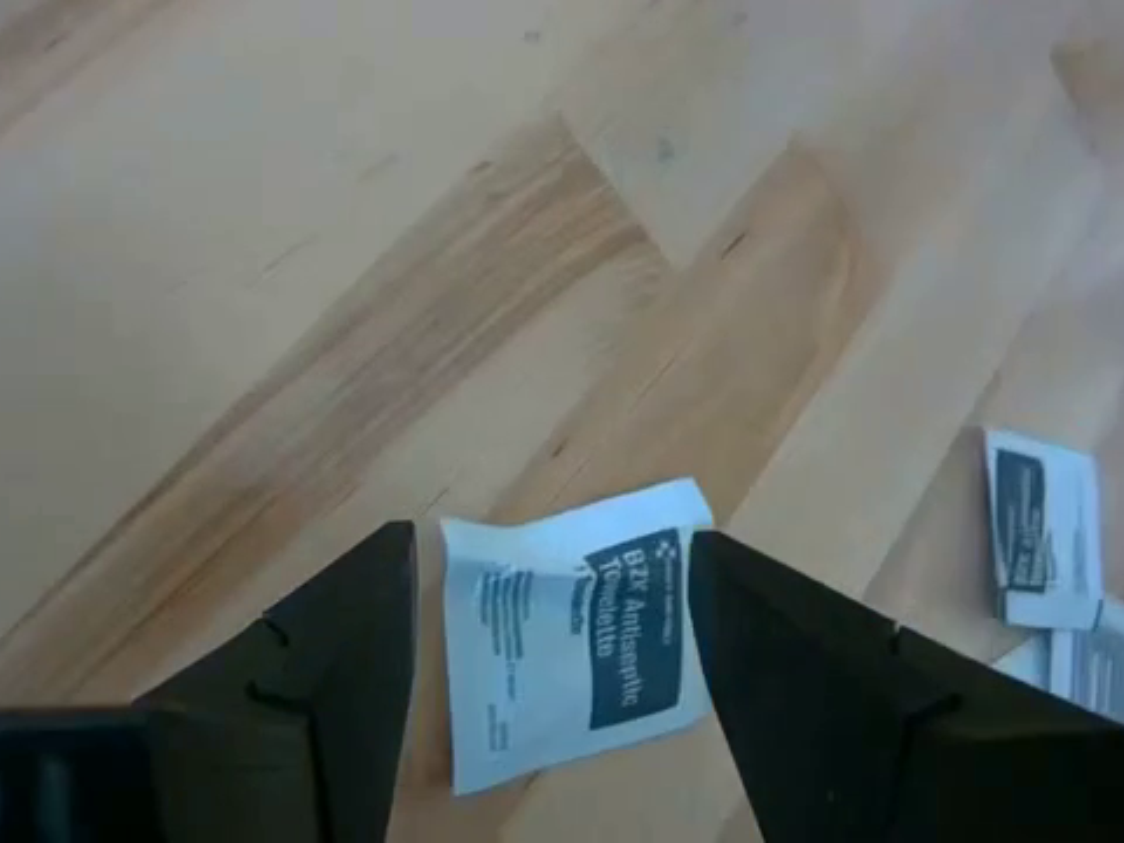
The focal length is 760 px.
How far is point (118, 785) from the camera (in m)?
0.036
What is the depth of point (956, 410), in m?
0.190
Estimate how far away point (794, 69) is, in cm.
16.5
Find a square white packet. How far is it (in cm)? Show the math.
Pixel: (574, 631)
Edges: (557, 517), (598, 752)
Size in the image = √((598 − 557)² + (752 − 517)²) = 239 px
Actual size ≈ 4.6 cm
Depth = focal length × actual size ÷ size in the image = 760 × 4.6 ÷ 239 = 14.6 cm
